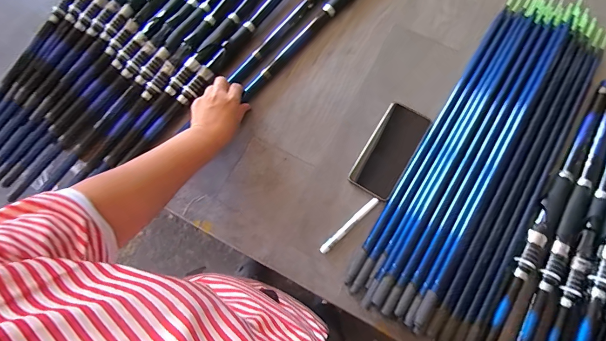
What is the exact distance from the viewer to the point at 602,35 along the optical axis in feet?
2.076

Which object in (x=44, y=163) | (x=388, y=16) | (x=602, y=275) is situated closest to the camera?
(x=602, y=275)

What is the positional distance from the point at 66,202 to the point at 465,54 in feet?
2.117

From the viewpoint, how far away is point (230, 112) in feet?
1.806

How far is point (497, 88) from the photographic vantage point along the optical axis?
1.942ft

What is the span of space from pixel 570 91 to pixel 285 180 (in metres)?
0.499

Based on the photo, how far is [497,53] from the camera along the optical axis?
2.027 feet

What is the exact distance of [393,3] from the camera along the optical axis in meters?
0.669

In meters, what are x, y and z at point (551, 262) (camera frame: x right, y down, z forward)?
(0.368, 0.136, 0.528)

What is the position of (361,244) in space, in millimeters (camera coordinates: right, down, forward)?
(91, 115, 555)

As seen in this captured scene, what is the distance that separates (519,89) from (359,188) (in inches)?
12.10

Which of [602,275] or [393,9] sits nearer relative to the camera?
[602,275]

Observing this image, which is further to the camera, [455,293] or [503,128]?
[503,128]

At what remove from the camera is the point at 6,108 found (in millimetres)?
611

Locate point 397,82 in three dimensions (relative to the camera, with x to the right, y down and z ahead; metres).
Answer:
(0.167, -0.156, 0.630)

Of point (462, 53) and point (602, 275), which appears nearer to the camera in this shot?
point (602, 275)

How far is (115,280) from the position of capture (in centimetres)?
27.8

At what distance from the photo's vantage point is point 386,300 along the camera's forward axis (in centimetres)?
50.8

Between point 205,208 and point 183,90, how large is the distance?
8.17 inches

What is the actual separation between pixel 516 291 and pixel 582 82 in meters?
0.371

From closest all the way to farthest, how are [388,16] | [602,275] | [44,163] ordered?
[602,275], [44,163], [388,16]

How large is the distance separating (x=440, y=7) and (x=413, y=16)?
0.053 metres

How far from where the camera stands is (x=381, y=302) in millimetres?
509
